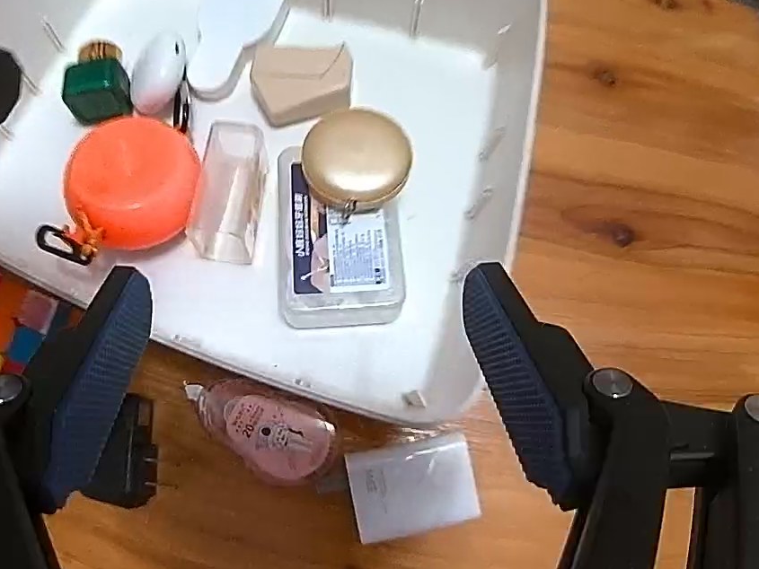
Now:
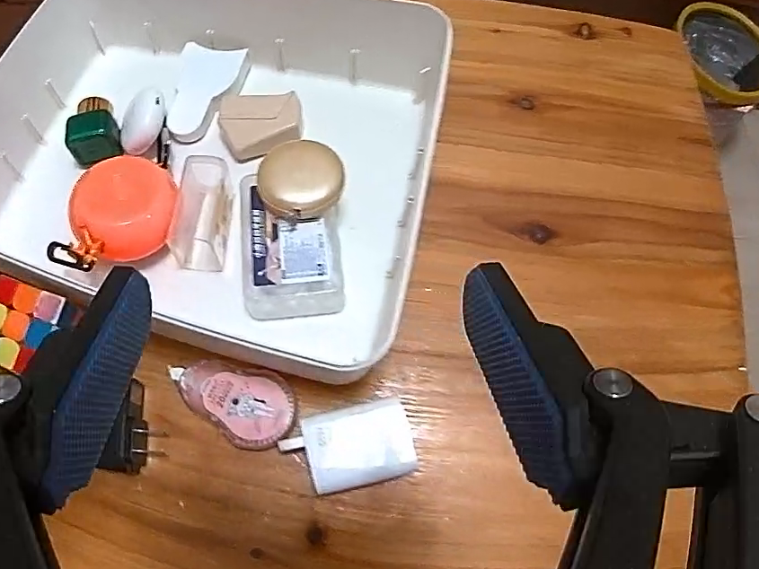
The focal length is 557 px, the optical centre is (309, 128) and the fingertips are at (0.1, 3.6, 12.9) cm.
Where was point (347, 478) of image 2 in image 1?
[398, 527]
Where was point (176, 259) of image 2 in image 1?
[195, 247]
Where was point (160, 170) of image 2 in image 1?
[178, 135]
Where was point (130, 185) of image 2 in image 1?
[141, 153]
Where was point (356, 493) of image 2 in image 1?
[405, 541]
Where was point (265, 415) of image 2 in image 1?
[301, 450]
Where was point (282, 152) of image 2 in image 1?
[333, 123]
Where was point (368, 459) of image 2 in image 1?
[425, 506]
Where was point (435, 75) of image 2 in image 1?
[523, 38]
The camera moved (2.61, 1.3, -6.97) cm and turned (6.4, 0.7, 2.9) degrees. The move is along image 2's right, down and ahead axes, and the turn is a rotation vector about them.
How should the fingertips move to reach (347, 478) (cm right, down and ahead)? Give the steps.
Match in image 1: (398, 527)
Lens distortion: too large to triangulate
Depth ≈ 24.4 cm
Right of the camera ≈ 1.9 cm
Down from the camera ≈ 18.0 cm
Offset = (right, down, depth) − fingertips = (1.9, 18.0, 24.4) − (0.1, 3.6, 12.9) = (1.8, 14.4, 11.5) cm
Between the fingers? no
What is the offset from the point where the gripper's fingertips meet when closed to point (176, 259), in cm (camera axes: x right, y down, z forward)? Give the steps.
Match in image 1: (195, 247)
Lens distortion: small
With the camera's turn undone = (195, 247) rotated by (-6.4, -0.7, -2.9) degrees = (192, 320)
Shift in y = 320 − 259 = 61 px
Pixels from centre = 320 − 128 = 192 px
Depth = (focal length × move down − pixels from centre × move ahead) ÷ shift = (557 × 1.3 − 192 × (-6.97)) ÷ 61 = (724.1 − (-1338.24)) ÷ 61 = 2062.34 ÷ 61 = 33.8 cm
Right of the camera ≈ -8.4 cm
Down from the camera ≈ 8.3 cm
Offset = (right, down, depth) − fingertips = (-8.4, 8.3, 33.8) − (0.1, 3.6, 12.9) = (-8.5, 4.7, 20.9) cm
Between the fingers? no
